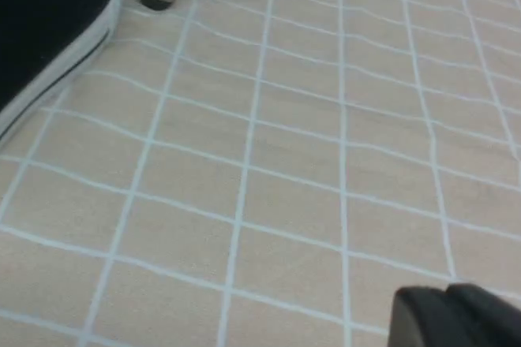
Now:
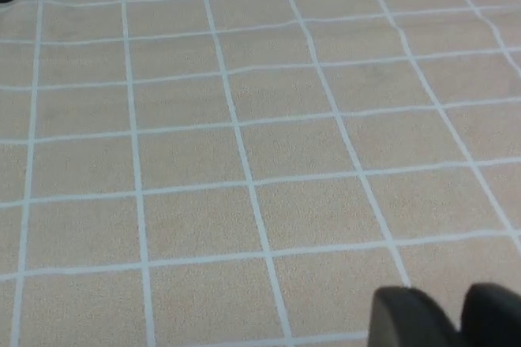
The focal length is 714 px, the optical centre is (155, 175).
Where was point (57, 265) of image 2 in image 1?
[146, 260]
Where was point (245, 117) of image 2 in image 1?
[353, 189]
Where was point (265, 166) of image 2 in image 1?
[363, 240]
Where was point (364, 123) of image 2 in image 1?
[466, 235]
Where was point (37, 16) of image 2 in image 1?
[182, 31]
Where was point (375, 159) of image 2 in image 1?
[470, 272]
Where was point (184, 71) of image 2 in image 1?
[306, 127]
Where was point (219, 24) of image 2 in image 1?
[348, 96]
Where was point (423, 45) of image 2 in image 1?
out of view
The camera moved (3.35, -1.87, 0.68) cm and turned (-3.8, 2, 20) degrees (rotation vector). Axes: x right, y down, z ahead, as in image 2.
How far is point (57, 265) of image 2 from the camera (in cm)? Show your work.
Match in image 1: (146, 260)
Lens distortion: small
Corrected for the turn = (146, 260) rotated by (3.8, -2, -20) degrees = (143, 216)
Shift in x = 143 - 57 = 86 px
Pixels from centre = 143 - 155 = -12 px
Depth = (focal length * move right - pixels from centre * move ahead) / shift = (714 * 3.35 - (-12) * 0.68) / 86 = (2391.9 - (-8.16)) / 86 = 2400.06 / 86 = 27.9 cm
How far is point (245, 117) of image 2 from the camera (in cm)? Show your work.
Match in image 1: (353, 189)
Lens distortion: small
Corrected for the turn = (353, 189) rotated by (3.8, -2, -20) degrees = (312, 79)
Shift in x = 312 - 245 = 67 px
Pixels from centre = 312 - 155 = 157 px
Depth = (focal length * move right - pixels from centre * move ahead) / shift = (714 * 3.35 - 157 * 0.68) / 67 = (2391.9 - 106.76) / 67 = 2285.14 / 67 = 34.1 cm
